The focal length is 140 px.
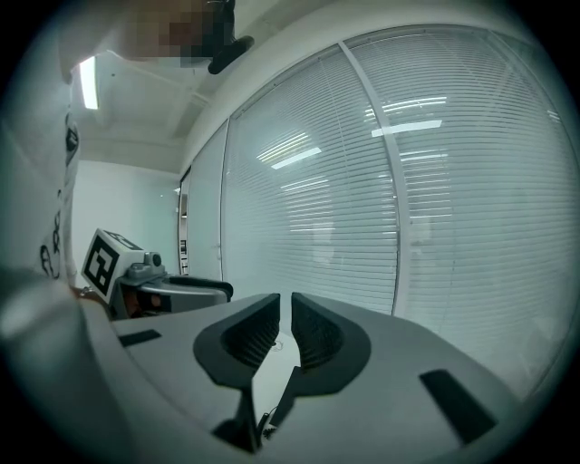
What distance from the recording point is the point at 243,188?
33.28 inches

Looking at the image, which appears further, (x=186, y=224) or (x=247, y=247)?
(x=186, y=224)

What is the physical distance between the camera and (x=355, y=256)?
45.7 cm

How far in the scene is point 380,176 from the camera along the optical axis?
15.71 inches

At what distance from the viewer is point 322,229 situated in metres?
0.533

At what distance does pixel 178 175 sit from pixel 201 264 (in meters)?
2.359

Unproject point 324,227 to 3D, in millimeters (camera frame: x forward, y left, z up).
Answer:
(526, -133, 8)

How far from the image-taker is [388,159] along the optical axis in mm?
375

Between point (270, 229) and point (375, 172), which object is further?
point (270, 229)

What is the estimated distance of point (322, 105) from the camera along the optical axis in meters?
0.514

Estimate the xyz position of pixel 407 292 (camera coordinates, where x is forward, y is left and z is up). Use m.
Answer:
(0.314, -0.347, -0.186)

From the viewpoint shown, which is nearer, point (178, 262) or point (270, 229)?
point (270, 229)

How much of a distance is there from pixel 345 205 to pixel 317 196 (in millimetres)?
122

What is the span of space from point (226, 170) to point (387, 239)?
45.95 inches

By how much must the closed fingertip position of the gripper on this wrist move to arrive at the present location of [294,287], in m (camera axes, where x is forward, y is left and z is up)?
(0.497, -0.026, -0.215)

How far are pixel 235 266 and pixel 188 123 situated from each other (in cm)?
339.1

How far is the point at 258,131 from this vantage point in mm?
780

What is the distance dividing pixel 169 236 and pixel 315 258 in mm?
3083

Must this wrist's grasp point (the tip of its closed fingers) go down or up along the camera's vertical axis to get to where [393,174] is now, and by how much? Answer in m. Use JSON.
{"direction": "up", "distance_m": 0.229}

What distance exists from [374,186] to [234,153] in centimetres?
100.8

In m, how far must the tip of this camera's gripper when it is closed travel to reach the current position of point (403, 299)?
0.435

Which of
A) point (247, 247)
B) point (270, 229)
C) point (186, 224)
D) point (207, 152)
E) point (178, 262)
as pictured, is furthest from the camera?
point (178, 262)

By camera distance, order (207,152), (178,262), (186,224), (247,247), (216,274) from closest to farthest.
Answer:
1. (247,247)
2. (216,274)
3. (207,152)
4. (186,224)
5. (178,262)

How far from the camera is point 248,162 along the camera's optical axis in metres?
0.824

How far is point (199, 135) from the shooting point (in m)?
1.665

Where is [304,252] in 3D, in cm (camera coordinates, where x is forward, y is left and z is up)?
(57.8, -6.1, -9.7)

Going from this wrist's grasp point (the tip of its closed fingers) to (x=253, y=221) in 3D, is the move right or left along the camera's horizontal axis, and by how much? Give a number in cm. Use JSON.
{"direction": "left", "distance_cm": 21.1}
